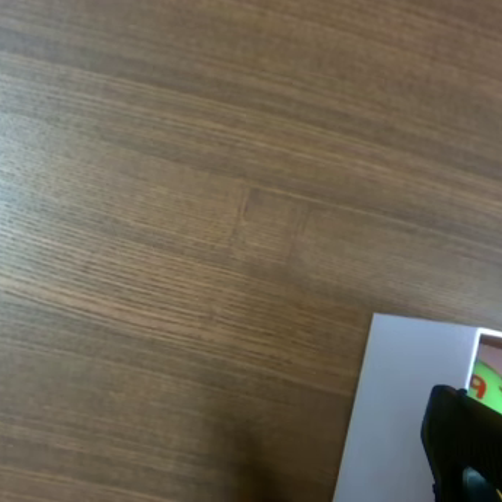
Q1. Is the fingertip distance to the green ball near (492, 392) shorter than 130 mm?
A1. No

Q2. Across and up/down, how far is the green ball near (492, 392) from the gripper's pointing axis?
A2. Right 138 mm, then down 89 mm

